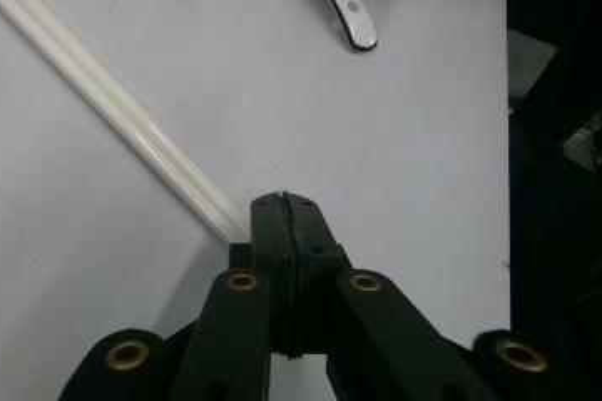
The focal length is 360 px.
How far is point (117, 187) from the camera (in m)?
0.12
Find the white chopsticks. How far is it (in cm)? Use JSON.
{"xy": [121, 112], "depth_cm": 13.7}
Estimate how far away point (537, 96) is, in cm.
34.0
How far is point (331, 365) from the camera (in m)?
0.07
